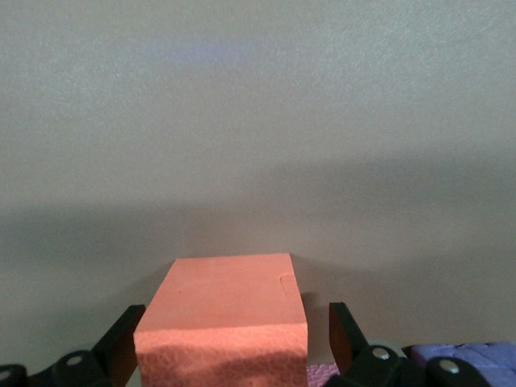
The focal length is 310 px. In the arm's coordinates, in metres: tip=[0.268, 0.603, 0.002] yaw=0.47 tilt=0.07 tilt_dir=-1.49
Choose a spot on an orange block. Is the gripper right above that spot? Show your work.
Orange block: pixel (222, 310)
Where the gripper would land: (240, 302)
Error right in the picture: about -0.003 m
Error up in the picture: about 0.024 m, ignoring height (the point only appears below the landing spot because of the viewpoint)
Picture right, in the arm's axes = (cos(yaw), sin(yaw)) = (cos(0.47), sin(0.47)) = (0.892, 0.453)
Picture up, in the arm's axes = (-sin(yaw), cos(yaw)) = (-0.453, 0.892)
Move = error right * picture right + error up * picture up = -0.003 * (0.892, 0.453) + 0.024 * (-0.453, 0.892) = (-0.014, 0.020) m
New position = tip + move = (0.268, 0.603) + (-0.014, 0.020) = (0.254, 0.623) m
Distance to move = sqrt((-0.014)^2 + 0.020^2) = 0.024 m
Lined up (within 0.02 m)? 0.024 >= 0.02, so no
